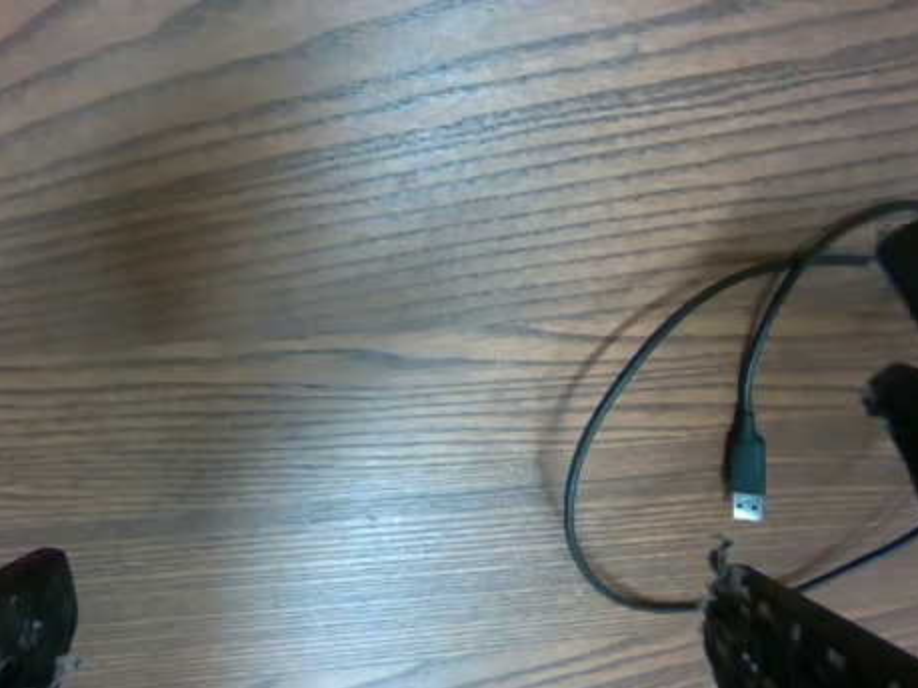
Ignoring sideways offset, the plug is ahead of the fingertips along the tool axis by 16.7 cm.
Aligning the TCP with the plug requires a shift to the right.
